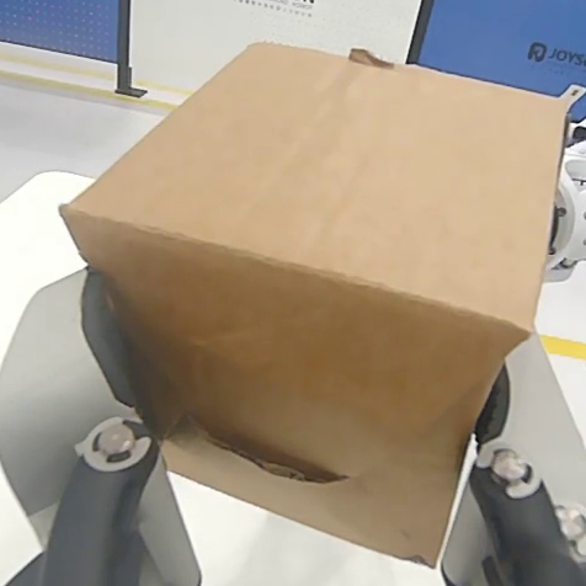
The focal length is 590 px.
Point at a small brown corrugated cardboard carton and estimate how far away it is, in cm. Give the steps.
Position in the image: (320, 252)
Endpoints: (70, 230), (522, 338)
Size in pixels = sqrt((522 - 70)^2 + (338 - 230)^2) = 465 px
True size ≈ 7.5 cm
Depth = focal length * true size / size in pixels = 590 * 7.5 / 465 = 9.5 cm
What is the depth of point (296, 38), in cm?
286.4
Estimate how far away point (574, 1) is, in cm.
267.8
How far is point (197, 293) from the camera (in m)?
0.098
